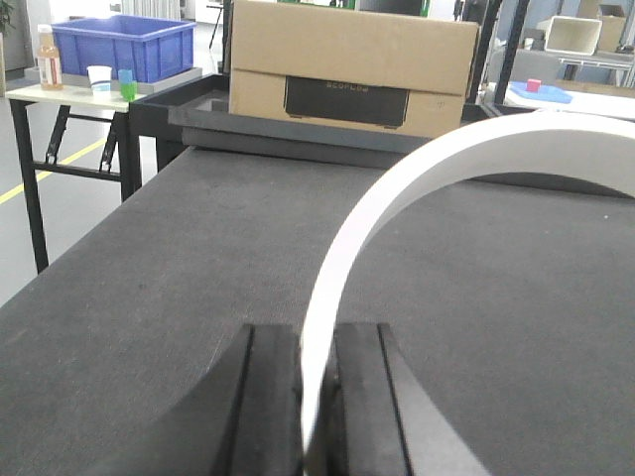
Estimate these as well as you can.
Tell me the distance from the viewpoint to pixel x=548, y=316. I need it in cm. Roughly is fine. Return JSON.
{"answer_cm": 57}

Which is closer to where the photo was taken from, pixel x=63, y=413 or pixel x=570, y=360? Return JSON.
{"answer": "pixel x=63, y=413"}

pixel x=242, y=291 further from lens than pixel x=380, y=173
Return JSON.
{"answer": false}

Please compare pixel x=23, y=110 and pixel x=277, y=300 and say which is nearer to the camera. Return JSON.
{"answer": "pixel x=277, y=300"}

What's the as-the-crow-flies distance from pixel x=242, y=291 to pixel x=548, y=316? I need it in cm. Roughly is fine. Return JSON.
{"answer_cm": 35}

